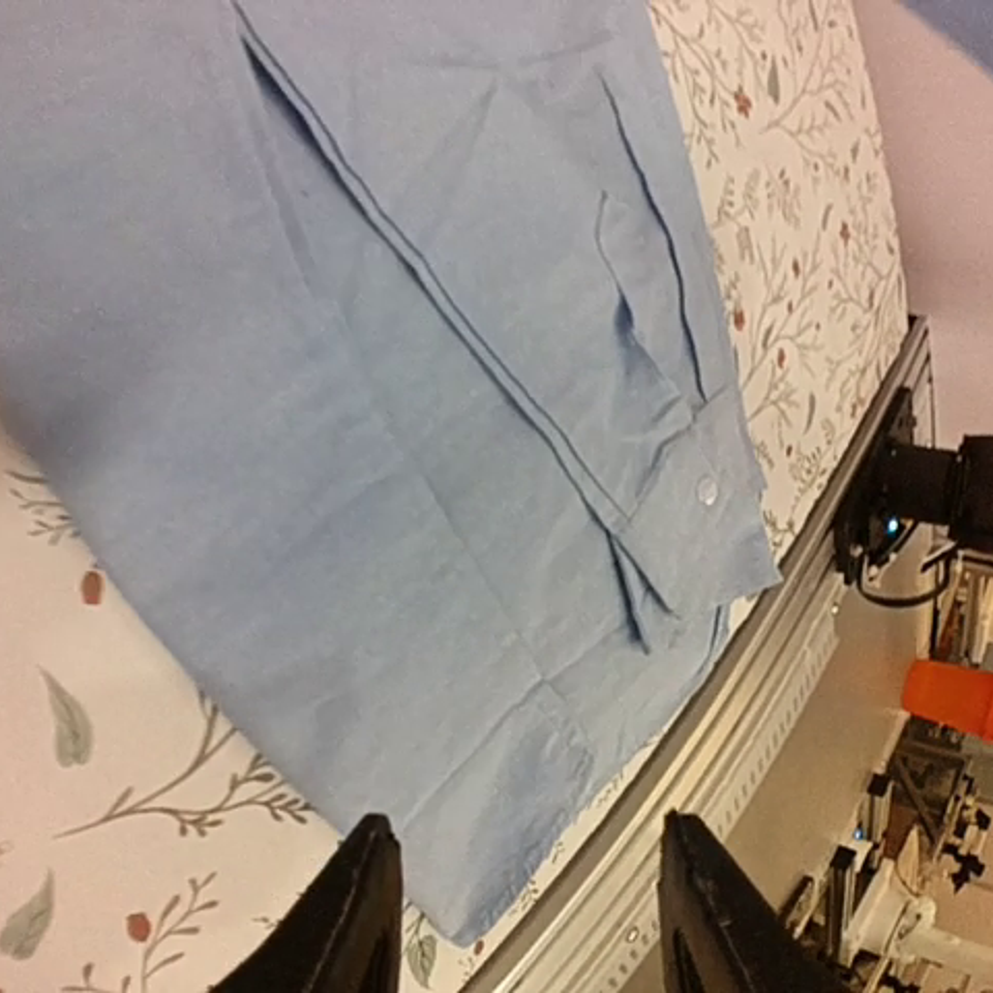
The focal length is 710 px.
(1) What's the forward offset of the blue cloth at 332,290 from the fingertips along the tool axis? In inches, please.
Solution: 4.4 inches
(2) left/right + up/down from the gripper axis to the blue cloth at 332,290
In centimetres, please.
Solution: Left by 5.1 centimetres, then up by 5.9 centimetres
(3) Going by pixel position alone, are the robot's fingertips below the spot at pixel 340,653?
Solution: Yes
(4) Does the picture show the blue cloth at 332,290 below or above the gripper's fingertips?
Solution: Above
